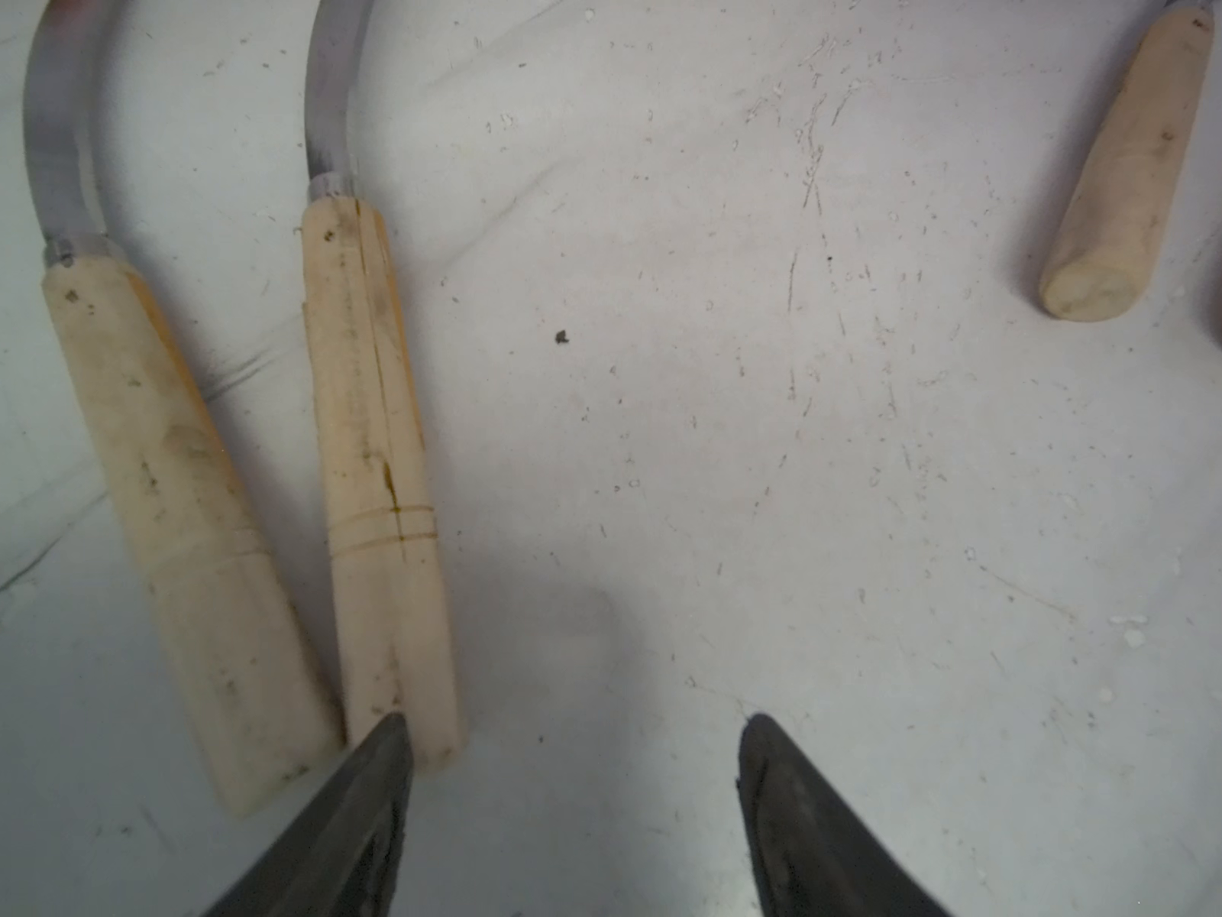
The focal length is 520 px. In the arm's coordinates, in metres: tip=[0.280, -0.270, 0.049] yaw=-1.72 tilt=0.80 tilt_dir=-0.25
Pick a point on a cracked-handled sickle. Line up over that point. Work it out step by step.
Cracked-handled sickle: pixel (396, 660)
Going straight down, the gripper lands at: (575, 718)
Error right in the picture ~ -0.039 m
Error up in the picture ~ 0.013 m
Picture right, in the arm's axes = (cos(yaw), sin(yaw)) = (cos(-1.72), sin(-1.72)) = (-0.149, -0.989)
Picture up, in the arm's axes = (-sin(yaw), cos(yaw)) = (0.989, -0.149)
Move = error right * picture right + error up * picture up = -0.039 * (-0.149, -0.989) + 0.013 * (0.989, -0.149) = (0.019, 0.037) m
Target = tip + move = (0.280, -0.270) + (0.019, 0.037) = (0.299, -0.233) m
Length of the move = sqrt(0.019**2 + 0.037**2) = 0.042 m
Lined up before the move (within 0.02 m)? 0.042 >= 0.02, so no
